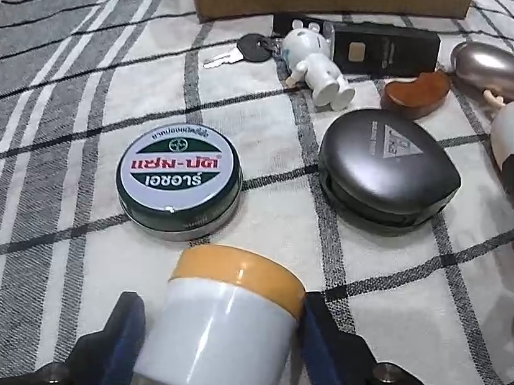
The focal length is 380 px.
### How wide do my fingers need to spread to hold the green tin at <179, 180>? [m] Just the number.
0.047

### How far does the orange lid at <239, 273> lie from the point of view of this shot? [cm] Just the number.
9.5

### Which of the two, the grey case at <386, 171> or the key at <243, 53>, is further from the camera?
key

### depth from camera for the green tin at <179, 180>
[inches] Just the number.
5.5

